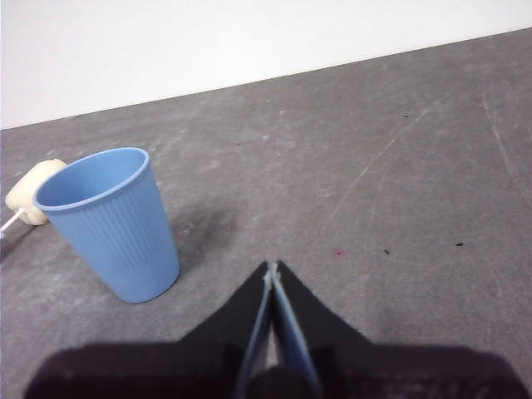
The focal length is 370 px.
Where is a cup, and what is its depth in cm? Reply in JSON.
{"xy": [109, 223], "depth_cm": 24.6}
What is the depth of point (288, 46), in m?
0.709
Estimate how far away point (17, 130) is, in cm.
84.3
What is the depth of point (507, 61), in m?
0.539
